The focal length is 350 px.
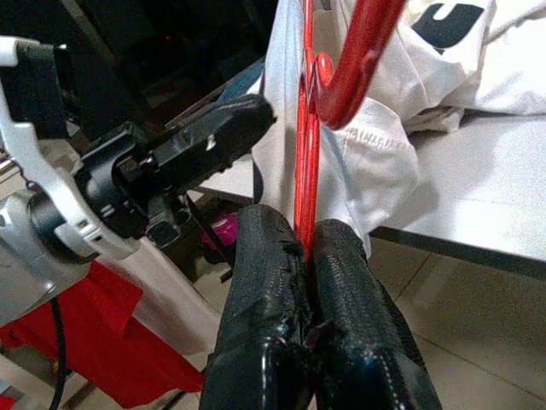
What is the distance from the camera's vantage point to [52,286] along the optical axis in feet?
0.626

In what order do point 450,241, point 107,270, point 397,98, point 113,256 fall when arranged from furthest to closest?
point 107,270
point 397,98
point 450,241
point 113,256

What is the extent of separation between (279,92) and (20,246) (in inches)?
6.44

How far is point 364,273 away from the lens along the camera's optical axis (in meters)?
0.070

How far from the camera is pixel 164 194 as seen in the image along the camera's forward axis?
18.6 cm

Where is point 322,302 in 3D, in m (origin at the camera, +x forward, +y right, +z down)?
(0.065, 0.010, 0.019)

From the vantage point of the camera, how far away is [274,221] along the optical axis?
8.0 centimetres

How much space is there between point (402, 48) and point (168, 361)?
92.5 cm

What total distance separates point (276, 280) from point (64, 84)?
150mm

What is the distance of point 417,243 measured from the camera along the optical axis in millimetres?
255

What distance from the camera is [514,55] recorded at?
0.286m

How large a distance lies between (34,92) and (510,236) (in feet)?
0.870

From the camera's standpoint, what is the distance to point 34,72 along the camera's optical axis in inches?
5.76

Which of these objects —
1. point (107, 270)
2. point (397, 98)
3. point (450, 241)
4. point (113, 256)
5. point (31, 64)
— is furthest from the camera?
point (107, 270)

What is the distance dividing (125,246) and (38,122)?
0.073 metres

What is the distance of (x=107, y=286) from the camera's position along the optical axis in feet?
2.564

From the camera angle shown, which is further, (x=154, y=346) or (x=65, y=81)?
(x=154, y=346)

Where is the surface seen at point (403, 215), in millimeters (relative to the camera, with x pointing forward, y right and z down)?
(270, 104, 11)

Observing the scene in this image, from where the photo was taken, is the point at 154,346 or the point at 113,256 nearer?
the point at 113,256

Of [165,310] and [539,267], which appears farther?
[165,310]

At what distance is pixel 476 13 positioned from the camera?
287mm

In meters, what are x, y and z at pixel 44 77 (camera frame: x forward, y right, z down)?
(0.148, -0.098, -0.054)
